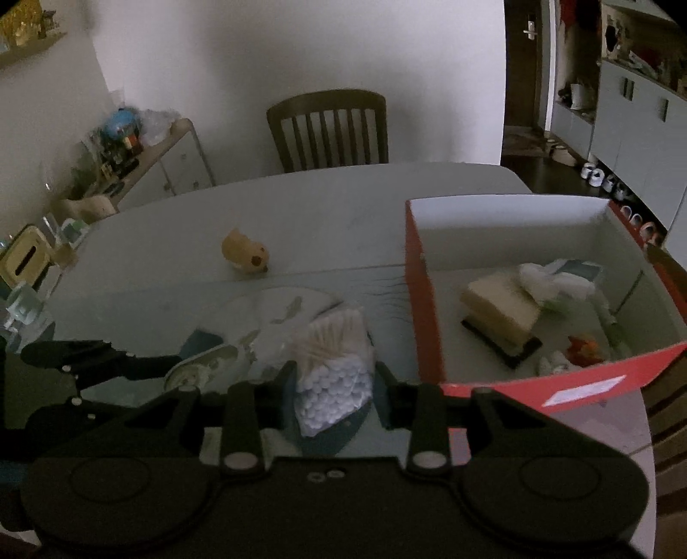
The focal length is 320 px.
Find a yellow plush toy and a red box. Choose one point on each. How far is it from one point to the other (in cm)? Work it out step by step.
Yellow plush toy: pixel (245, 254), depth ≈ 41.2 cm
Red box: pixel (537, 391), depth ≈ 18.6 cm
Gap across the image ≈ 29.0 cm
Depth gap = 41.2 - 18.6 = 22.6 cm
Total distance = sqrt(gap across the image^2 + depth gap^2) = sqrt(29.0^2 + 22.6^2) = 36.8 cm
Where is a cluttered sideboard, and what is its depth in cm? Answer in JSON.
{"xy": [142, 159], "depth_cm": 91.5}
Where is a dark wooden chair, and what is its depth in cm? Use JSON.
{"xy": [331, 129], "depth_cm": 112.5}
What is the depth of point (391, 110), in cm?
107.4
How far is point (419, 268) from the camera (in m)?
0.276
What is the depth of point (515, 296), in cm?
28.3
